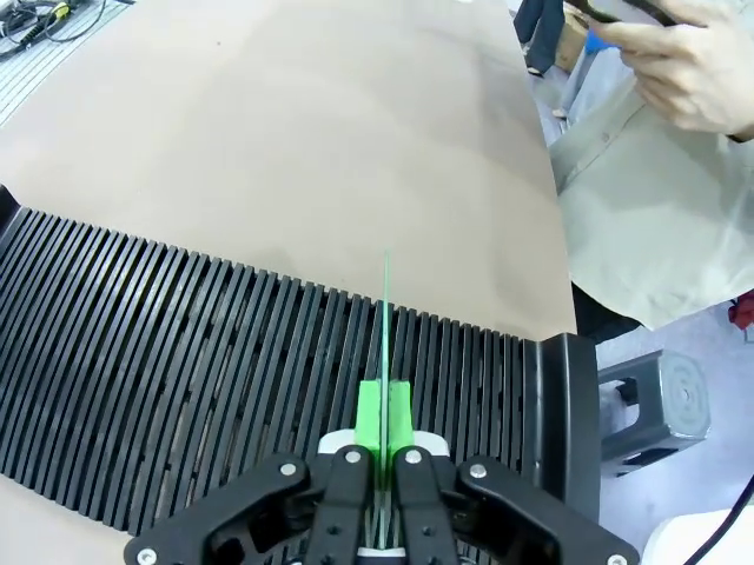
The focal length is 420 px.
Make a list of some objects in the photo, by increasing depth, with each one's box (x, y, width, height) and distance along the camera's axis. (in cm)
- black slotted rack: [0, 188, 600, 346]; 21.8 cm
- gray plastic stool: [598, 351, 112, 126]; 97.1 cm
- cardboard box: [555, 5, 33, 68]; 235.6 cm

